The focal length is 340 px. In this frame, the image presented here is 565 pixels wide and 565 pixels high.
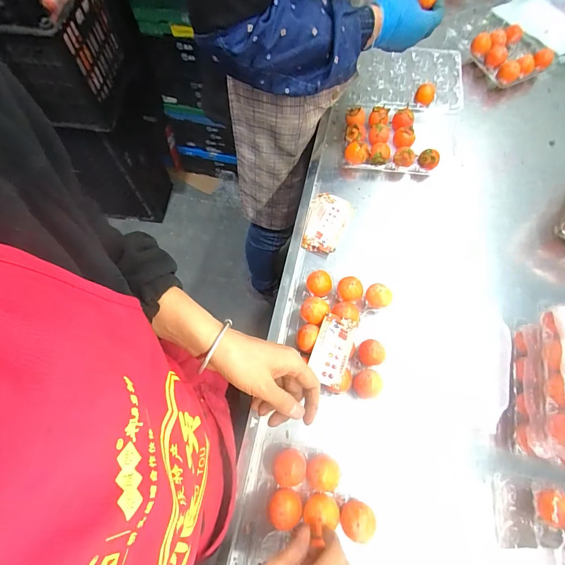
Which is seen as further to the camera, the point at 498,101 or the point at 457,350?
the point at 498,101

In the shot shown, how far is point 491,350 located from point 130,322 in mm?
526

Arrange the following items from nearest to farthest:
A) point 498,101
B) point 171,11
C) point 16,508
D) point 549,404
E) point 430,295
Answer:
point 16,508 < point 549,404 < point 430,295 < point 498,101 < point 171,11

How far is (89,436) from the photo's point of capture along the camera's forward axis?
165 mm

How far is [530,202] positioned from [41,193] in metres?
0.781

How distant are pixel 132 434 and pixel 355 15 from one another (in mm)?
591

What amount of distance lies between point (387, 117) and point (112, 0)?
920 mm

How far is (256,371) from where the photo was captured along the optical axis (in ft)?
1.119

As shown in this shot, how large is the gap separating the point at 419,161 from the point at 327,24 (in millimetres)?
291

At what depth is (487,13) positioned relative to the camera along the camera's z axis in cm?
80.6

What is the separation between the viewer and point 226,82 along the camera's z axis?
0.580m

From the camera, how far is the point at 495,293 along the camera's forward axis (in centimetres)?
58.8

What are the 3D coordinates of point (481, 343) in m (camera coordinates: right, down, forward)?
(0.319, 0.099, 0.548)

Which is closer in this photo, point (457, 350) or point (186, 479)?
point (186, 479)

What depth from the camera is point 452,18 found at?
0.837 meters

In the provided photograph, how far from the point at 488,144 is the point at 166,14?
0.959 meters

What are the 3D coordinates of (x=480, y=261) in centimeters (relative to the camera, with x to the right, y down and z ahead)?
(36.9, -3.9, 63.7)

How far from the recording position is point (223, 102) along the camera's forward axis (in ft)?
2.086

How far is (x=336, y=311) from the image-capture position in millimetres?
514

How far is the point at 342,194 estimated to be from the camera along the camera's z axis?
2.148 feet

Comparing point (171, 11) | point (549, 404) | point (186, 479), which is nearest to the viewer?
point (186, 479)

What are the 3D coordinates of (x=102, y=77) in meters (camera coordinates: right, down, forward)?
(-0.513, -0.585, 0.972)

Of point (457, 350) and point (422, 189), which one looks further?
point (422, 189)
